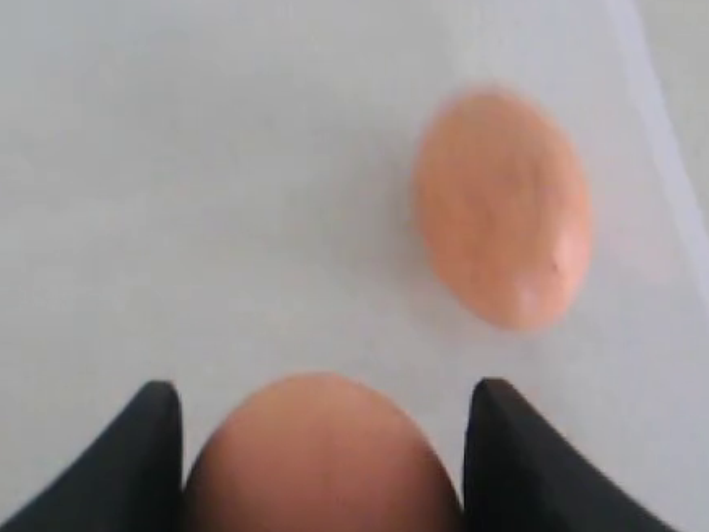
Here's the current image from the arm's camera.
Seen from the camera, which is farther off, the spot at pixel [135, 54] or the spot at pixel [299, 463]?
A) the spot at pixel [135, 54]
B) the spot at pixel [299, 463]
A
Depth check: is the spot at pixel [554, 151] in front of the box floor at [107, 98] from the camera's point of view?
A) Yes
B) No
A
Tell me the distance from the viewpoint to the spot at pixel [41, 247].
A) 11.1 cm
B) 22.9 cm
B
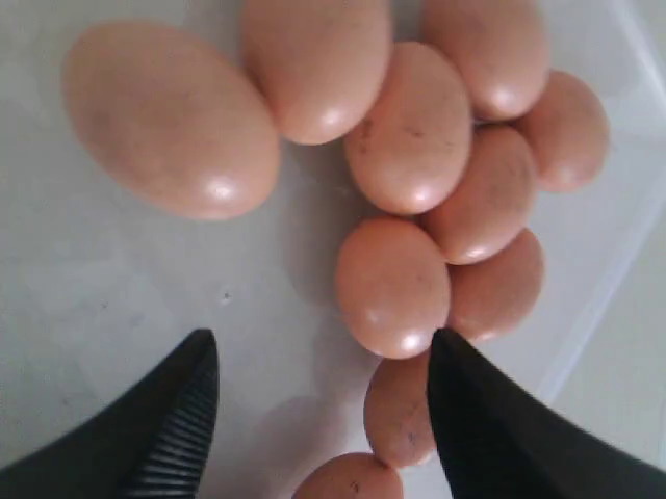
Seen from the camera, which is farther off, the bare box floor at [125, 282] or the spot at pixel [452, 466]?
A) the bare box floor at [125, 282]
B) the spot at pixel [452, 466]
A
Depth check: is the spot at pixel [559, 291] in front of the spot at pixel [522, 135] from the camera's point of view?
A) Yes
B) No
B
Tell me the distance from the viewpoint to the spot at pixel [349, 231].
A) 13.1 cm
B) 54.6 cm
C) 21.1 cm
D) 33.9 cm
C
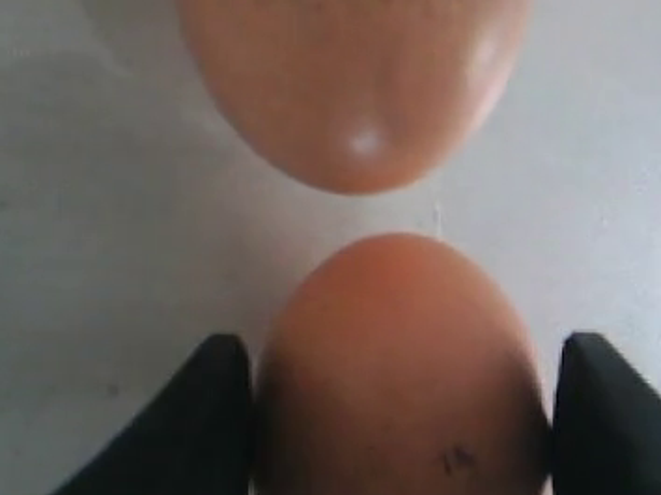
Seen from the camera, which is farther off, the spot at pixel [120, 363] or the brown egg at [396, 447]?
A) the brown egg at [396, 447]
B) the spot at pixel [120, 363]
B
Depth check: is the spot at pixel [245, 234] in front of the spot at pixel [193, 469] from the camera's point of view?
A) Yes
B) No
B
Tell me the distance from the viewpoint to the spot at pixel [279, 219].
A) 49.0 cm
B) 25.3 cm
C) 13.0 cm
C
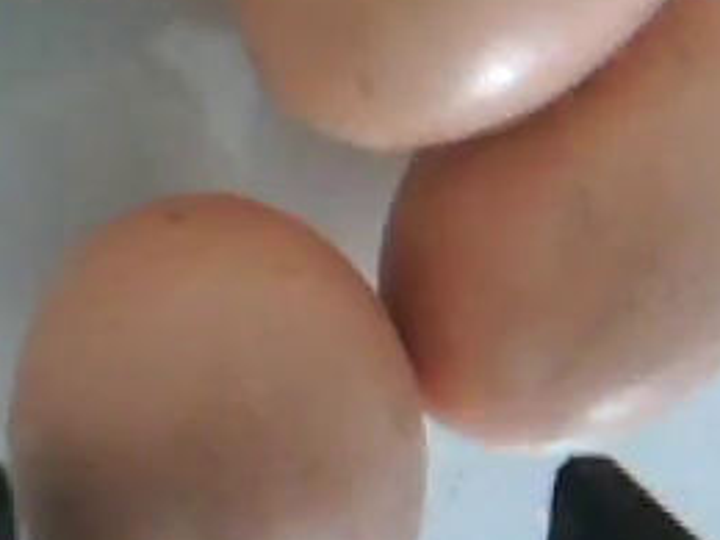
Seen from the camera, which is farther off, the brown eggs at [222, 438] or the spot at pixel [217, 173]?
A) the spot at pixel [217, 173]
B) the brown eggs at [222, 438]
A
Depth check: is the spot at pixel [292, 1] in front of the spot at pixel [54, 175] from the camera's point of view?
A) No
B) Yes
B
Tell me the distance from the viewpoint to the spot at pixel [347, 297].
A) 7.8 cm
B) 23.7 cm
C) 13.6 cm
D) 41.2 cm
C
